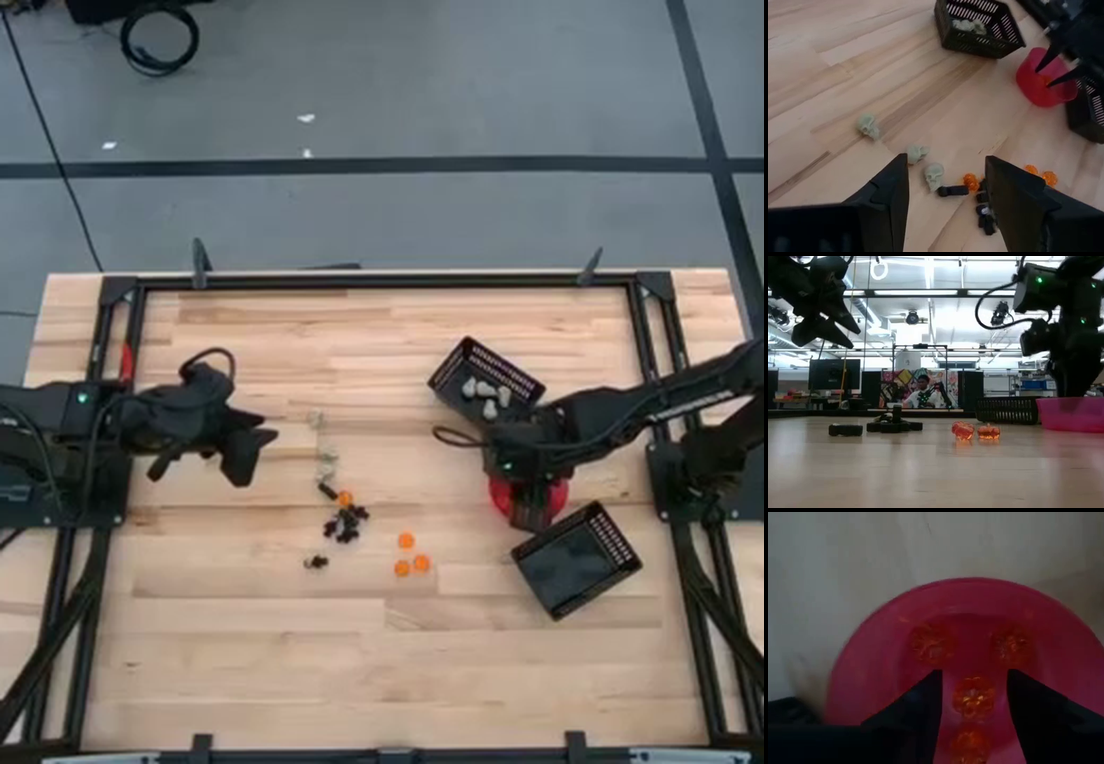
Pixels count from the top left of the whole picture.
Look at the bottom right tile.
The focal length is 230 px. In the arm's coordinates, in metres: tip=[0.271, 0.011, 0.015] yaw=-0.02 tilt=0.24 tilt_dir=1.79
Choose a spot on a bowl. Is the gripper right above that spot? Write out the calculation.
Bowl: pixel (967, 695)
Going straight down, the gripper lands at: (970, 666)
Gap right in the picture ≈ -0.002 m
Gap up in the picture ≈ -0.017 m
Picture right, in the arm's axes = (cos(yaw), sin(yaw)) = (cos(-0.02), sin(-0.02)) = (1.000, -0.020)
Picture up, in the arm's axes = (-sin(yaw), cos(yaw)) = (0.020, 1.000)
Move = gap right × picture right + gap up × picture up = -0.002 × (1.000, -0.020) + (-0.017) × (0.020, 1.000) = (-0.002, -0.017) m
New position = tip + move = (0.271, 0.011) + (-0.002, -0.017) = (0.269, -0.006) m
Distance to move = √((-0.002)² + (-0.017)²) = 0.017 m
Lined up (within 0.02 m)? 0.017 < 0.02, so yes
